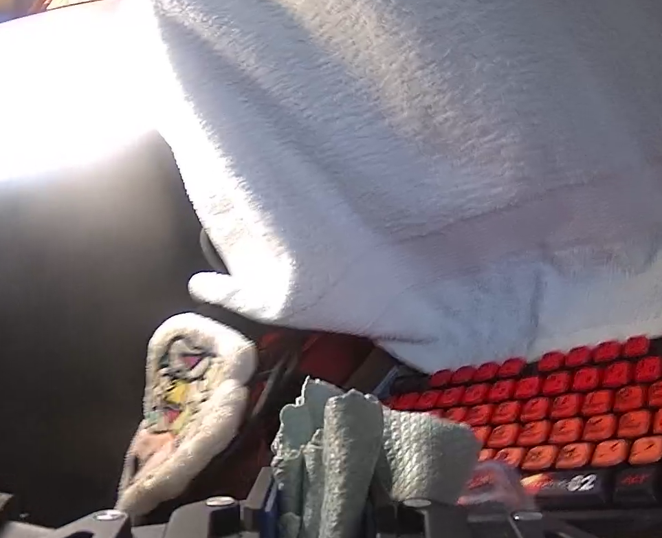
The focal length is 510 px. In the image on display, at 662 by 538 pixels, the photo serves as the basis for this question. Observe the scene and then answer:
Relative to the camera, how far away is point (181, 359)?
353 mm

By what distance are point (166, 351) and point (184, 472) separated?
0.406 ft

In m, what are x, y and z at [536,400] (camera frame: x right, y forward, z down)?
(0.113, 0.257, 0.068)

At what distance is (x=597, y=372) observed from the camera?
24.5cm

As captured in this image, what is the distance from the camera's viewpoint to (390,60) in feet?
0.916

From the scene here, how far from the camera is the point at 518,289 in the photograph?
0.333 m

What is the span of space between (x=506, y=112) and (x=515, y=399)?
6.34 inches

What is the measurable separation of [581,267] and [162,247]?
0.359 m

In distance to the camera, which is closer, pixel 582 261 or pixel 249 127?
pixel 582 261

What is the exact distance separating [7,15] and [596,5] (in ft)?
1.849

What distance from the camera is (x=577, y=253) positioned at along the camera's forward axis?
11.73 inches

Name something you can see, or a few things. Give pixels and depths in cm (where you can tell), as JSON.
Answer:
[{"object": "white fluffy towel", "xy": [460, 89], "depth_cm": 26.7}, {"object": "bunched grey-green waffle-weave cloth", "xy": [344, 468]}]

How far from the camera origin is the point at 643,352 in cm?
23.6

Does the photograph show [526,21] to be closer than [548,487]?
No

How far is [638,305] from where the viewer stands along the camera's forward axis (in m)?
0.268

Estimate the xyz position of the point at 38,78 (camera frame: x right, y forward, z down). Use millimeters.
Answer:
(-272, 408, -195)

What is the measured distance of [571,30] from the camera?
23.1cm

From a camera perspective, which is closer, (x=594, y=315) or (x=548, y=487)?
(x=548, y=487)
